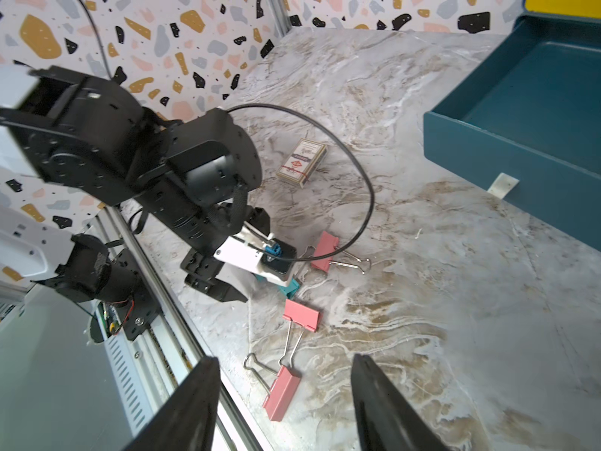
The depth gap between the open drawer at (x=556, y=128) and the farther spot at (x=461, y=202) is 8.1 cm.
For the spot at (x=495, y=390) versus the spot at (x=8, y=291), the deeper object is the spot at (x=8, y=291).
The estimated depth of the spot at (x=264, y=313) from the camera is 36.8 cm.
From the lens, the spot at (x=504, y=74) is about 30.5 cm away.
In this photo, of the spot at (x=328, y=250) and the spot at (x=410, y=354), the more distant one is the spot at (x=328, y=250).
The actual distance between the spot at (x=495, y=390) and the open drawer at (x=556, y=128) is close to 25.0 cm.
